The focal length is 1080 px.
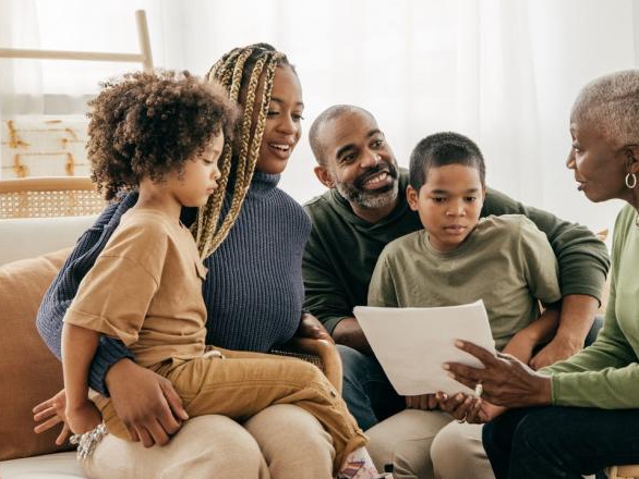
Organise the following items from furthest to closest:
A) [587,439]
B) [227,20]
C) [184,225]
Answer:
1. [227,20]
2. [184,225]
3. [587,439]

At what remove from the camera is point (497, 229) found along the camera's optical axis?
2.11 metres

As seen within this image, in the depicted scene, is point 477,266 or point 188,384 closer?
point 188,384

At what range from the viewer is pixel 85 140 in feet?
8.84

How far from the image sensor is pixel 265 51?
1952mm

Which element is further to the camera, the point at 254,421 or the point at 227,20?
the point at 227,20

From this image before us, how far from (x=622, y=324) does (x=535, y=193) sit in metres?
2.00

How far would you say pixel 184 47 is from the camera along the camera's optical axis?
3.01 meters

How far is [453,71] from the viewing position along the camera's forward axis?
3442mm

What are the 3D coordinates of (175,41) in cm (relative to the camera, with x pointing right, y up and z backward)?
(-39, 54, -299)

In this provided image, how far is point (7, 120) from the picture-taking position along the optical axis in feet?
8.89

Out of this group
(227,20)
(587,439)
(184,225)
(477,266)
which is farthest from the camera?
(227,20)

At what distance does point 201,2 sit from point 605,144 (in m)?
1.72

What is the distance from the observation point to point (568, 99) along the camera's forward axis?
12.2 ft

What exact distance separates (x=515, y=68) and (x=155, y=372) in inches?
90.6

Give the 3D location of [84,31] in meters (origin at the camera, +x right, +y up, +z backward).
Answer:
(-0.60, 0.54, -2.83)

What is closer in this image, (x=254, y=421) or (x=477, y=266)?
(x=254, y=421)

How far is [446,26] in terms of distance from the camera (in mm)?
3424

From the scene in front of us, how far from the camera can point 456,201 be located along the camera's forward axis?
2070 millimetres

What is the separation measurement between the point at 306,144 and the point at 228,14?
0.43m

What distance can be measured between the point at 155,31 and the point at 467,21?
3.44ft

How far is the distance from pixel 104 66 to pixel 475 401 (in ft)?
5.08

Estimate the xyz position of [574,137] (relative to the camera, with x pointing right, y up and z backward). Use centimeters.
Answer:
(39, 16, -163)
